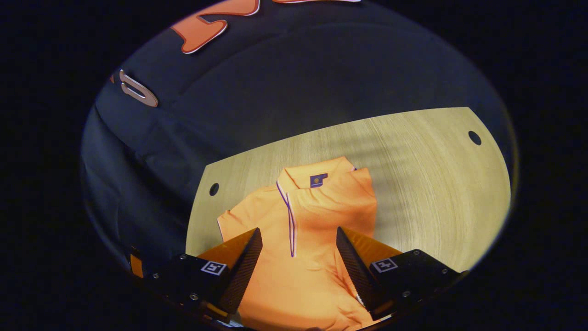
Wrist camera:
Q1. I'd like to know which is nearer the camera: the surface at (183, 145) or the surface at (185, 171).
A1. the surface at (183, 145)

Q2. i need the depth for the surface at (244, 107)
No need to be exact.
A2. 12 inches

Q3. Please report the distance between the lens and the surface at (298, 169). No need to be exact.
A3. 13 inches

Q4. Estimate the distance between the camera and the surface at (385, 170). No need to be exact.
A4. 10 inches

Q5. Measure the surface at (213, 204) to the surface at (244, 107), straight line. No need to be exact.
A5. 14 inches

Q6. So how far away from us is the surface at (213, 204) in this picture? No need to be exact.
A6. 16 inches

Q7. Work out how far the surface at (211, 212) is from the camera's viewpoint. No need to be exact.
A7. 16 inches

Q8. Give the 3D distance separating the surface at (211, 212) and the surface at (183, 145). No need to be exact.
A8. 13 inches

